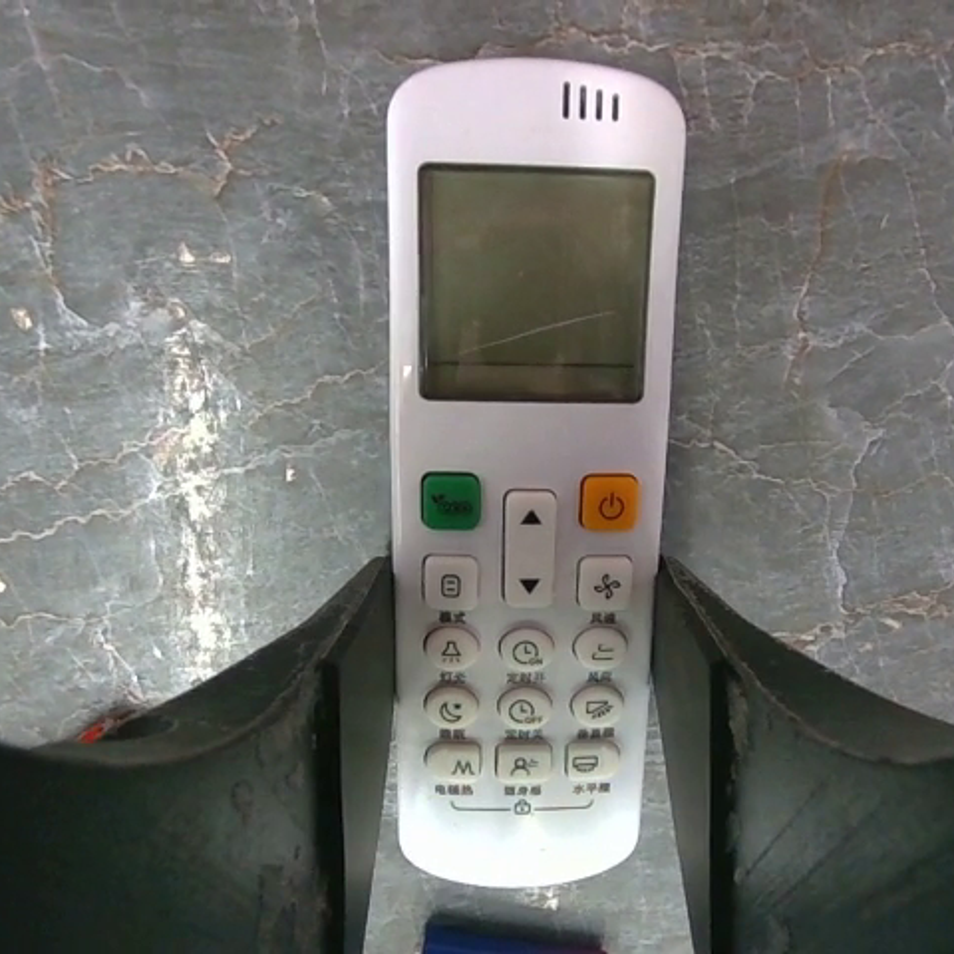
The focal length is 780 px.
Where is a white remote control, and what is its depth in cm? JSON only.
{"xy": [529, 458], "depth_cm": 12.8}
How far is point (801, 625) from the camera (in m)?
0.163
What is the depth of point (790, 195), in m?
0.142
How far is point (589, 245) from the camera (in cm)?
12.1
